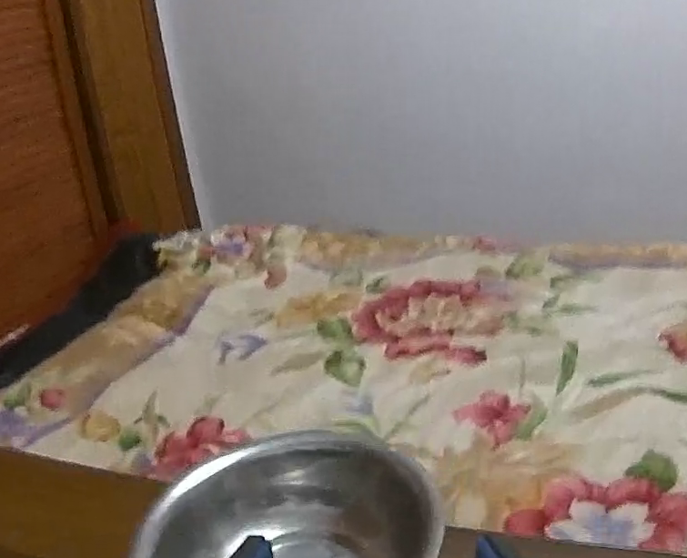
What distance is there between the point at (262,273) and the point at (138,431)? (Unit: cm) Answer: 49.6
In this picture, how far from the camera is the point at (338,71)? (Unit: cm) Answer: 205.0
Where along the depth axis is the point at (9,147), counting from the camera? (Unit: cm) Answer: 115.0
How far does the camera sit from the point at (656,480)? (Unit: cm) Answer: 64.4
Compared with the point at (262,273), is the point at (138,431) farther from the camera? Return a boolean. Answer: false
